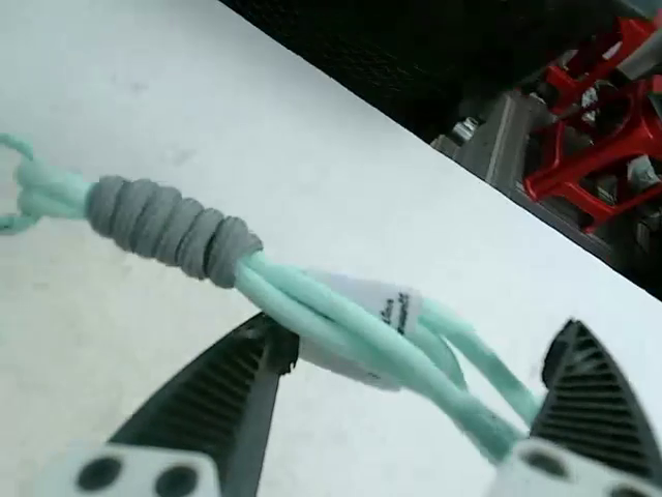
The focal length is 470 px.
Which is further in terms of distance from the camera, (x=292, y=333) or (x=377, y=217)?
(x=377, y=217)

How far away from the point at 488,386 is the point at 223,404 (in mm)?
355

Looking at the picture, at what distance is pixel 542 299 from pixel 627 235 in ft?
5.271

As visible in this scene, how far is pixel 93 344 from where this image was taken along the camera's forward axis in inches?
11.60

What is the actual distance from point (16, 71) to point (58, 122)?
1.95 inches

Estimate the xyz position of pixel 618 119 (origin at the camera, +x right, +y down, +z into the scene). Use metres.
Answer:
(0.923, -0.431, 1.563)

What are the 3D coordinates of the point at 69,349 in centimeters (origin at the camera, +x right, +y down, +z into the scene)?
(-16.8, 6.2, 28.8)

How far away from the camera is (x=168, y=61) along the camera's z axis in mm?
388

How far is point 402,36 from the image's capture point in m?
0.516

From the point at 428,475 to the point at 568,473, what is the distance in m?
0.311

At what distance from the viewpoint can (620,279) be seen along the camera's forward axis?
1.710 ft

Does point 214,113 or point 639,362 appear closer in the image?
point 214,113

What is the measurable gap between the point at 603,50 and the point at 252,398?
2.120 meters

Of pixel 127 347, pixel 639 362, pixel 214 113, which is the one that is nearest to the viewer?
pixel 127 347

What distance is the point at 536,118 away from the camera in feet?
6.154

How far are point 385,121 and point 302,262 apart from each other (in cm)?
17.8

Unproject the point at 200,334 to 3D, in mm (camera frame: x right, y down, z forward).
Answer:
(-98, 59, 322)

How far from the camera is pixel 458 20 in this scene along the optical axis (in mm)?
468

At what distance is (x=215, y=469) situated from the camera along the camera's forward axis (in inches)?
2.90

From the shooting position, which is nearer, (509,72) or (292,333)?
(292,333)

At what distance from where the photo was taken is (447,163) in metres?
0.475

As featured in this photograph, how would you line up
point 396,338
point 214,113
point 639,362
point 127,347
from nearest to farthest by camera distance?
point 396,338, point 127,347, point 214,113, point 639,362

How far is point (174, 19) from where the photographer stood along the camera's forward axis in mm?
405
